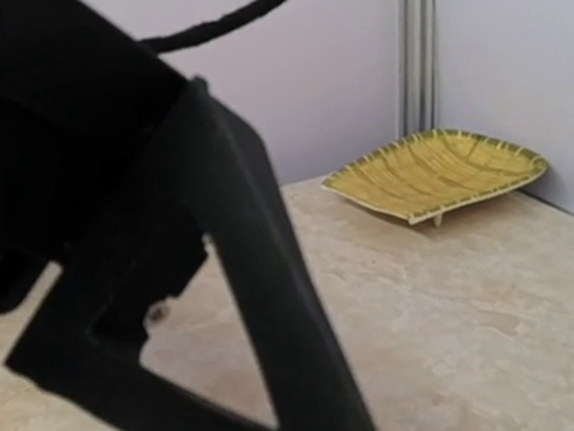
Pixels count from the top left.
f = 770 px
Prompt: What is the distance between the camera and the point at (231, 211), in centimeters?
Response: Approximately 12.8 cm.

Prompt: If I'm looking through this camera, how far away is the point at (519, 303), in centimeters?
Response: Depth: 59.8 cm.

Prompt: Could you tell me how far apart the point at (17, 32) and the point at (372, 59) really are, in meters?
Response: Best guess: 0.829 m.

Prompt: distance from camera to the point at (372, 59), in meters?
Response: Estimated at 0.916 m.

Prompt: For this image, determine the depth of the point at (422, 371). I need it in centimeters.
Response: Roughly 52.5 cm from the viewpoint.

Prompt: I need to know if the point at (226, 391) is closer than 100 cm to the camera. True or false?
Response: true

